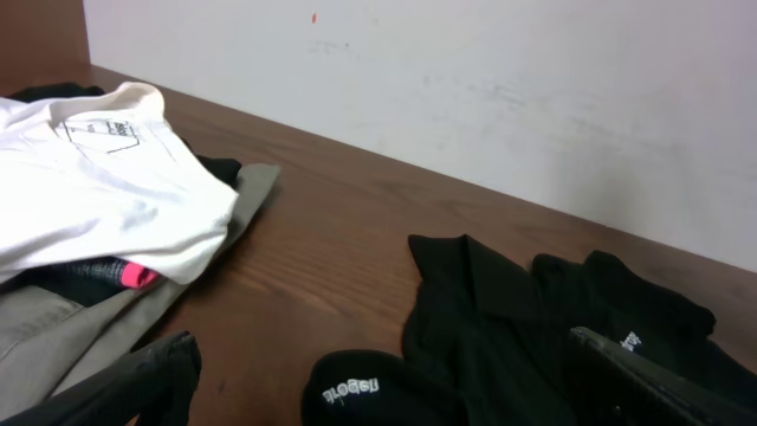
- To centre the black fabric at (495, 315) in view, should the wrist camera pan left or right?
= right
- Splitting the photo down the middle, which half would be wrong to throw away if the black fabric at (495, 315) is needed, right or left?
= right
